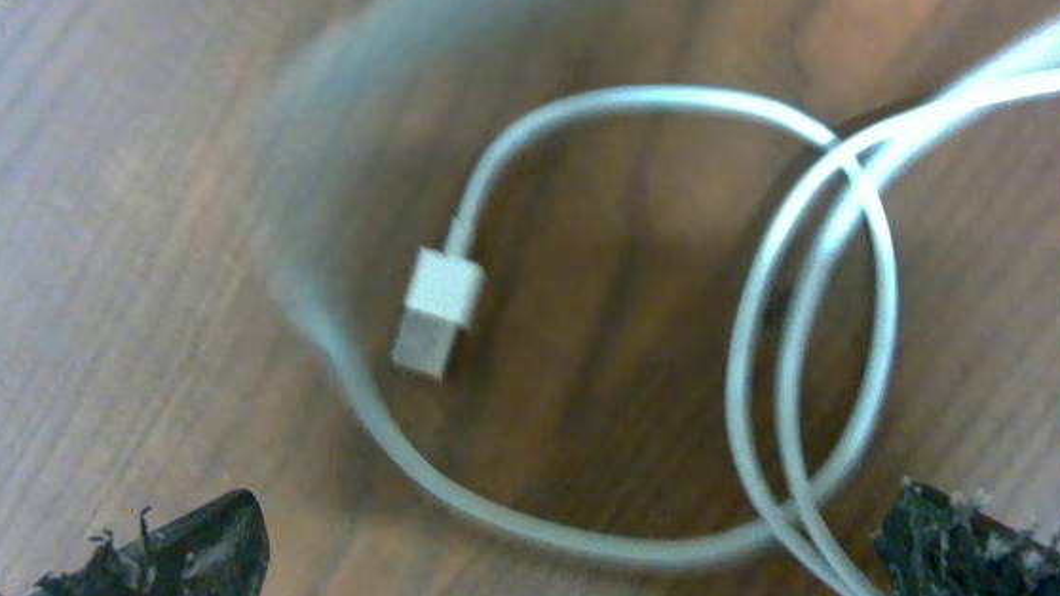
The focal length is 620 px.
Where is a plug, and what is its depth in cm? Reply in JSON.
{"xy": [445, 283], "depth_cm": 13.3}
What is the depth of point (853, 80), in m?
0.12
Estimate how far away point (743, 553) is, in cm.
11.2
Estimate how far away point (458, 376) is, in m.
0.14
